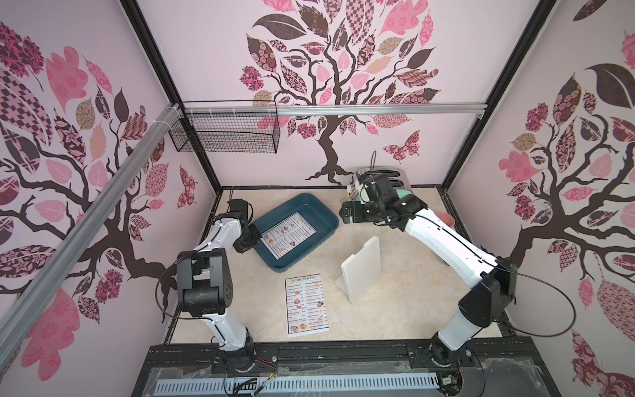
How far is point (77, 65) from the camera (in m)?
0.555
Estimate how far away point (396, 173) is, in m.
1.046
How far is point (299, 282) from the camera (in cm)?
91.6
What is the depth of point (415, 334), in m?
0.798
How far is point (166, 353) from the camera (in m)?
0.771
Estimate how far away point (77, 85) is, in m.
0.552
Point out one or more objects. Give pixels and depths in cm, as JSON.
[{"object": "old Dim Sum Inn menu", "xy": [305, 302], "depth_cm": 87.1}, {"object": "clear acrylic menu holder", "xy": [361, 271], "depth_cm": 76.6}, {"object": "black wire basket", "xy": [223, 127], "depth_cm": 96.7}, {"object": "white slotted cable duct", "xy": [432, 379], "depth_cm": 71.9}]
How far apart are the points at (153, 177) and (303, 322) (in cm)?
70.6
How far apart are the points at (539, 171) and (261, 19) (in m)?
0.973
